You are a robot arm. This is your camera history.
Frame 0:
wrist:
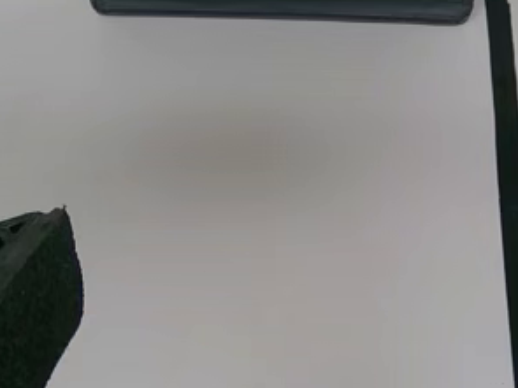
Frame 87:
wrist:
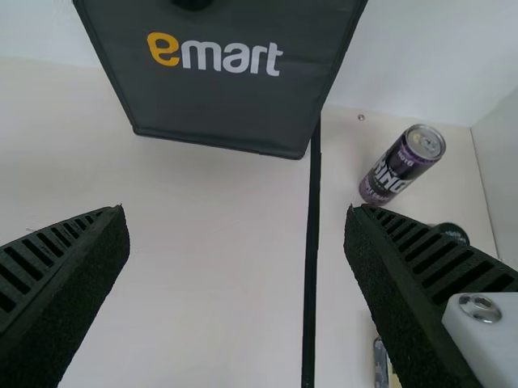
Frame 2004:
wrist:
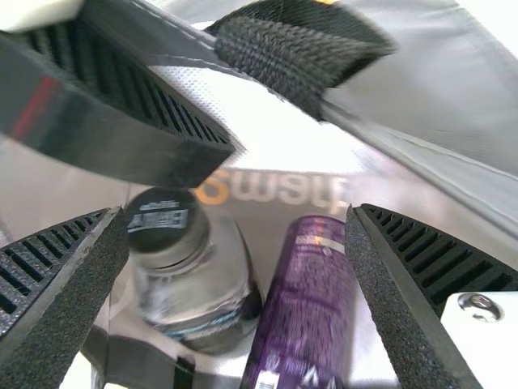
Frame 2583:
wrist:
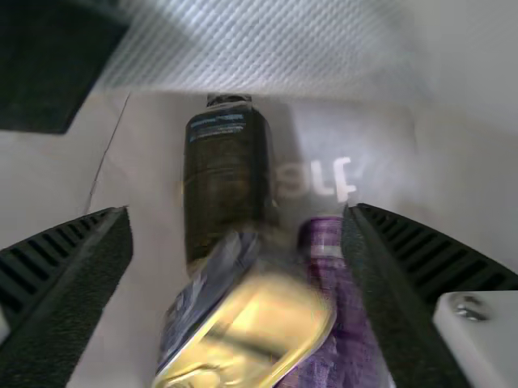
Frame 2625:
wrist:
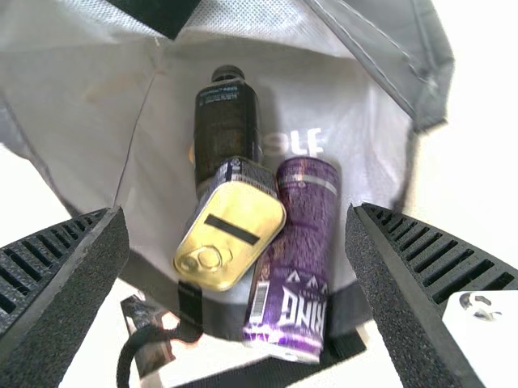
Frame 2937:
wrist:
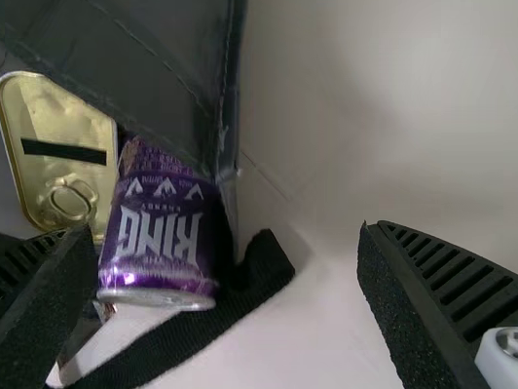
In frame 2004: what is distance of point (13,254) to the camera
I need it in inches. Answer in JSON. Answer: {"value_in": 3.2}
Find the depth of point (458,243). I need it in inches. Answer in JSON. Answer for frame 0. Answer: {"value_in": 17.5}
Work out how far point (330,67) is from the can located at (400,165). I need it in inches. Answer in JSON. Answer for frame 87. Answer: {"value_in": 6.3}
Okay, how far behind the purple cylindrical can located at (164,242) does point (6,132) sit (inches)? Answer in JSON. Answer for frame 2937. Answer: {"value_in": 1.1}
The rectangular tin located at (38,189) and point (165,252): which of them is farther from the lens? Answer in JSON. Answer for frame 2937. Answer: {"value": "rectangular tin located at (38,189)"}
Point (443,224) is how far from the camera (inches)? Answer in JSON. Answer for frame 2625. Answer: {"value_in": 10.9}
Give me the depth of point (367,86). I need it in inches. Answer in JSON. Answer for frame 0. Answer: {"value_in": 19.7}
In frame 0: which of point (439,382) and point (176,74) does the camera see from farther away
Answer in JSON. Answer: {"value": "point (176,74)"}
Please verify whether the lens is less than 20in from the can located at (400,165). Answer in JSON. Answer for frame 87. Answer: {"value": true}
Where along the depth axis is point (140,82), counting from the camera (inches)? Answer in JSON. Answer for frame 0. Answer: {"value_in": 20.7}
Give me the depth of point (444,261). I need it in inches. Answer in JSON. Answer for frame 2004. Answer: {"value_in": 3.1}
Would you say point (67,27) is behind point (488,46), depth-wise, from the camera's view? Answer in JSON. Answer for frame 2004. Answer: {"value": false}
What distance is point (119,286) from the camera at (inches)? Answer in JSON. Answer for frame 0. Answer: {"value_in": 18.2}
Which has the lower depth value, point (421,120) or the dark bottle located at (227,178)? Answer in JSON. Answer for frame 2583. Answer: {"value": "dark bottle located at (227,178)"}
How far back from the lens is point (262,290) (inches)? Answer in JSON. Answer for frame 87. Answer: {"value_in": 17.8}
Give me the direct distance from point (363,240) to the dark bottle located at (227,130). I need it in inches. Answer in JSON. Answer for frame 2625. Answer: {"value_in": 8.7}
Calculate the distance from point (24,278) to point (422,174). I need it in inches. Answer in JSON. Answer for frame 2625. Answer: {"value_in": 12.5}
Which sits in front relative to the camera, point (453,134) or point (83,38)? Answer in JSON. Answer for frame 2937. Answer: {"value": "point (83,38)"}
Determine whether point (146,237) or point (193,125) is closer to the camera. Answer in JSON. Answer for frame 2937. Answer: {"value": "point (193,125)"}
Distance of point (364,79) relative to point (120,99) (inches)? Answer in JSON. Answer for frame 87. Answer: {"value_in": 15.7}
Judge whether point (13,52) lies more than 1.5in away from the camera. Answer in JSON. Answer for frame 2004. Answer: {"value": true}
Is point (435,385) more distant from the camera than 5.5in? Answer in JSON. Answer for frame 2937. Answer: {"value": false}
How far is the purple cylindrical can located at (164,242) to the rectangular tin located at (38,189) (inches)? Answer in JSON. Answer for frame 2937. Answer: {"value_in": 3.8}
